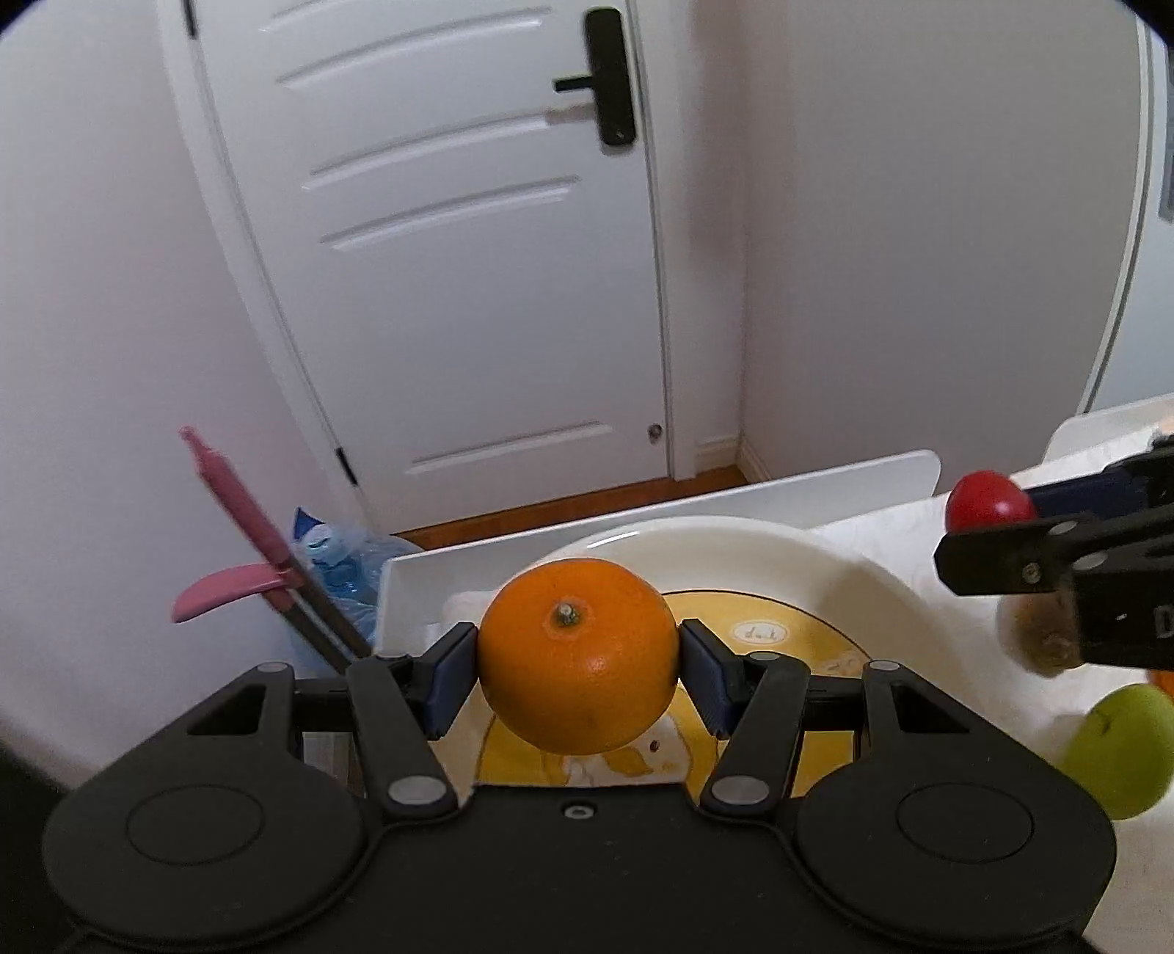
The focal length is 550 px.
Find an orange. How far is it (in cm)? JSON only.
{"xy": [577, 643], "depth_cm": 12.3}
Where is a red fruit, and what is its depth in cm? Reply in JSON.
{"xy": [984, 498], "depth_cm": 12.5}
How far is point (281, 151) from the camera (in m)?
0.723
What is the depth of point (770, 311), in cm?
99.6
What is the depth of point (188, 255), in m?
0.688
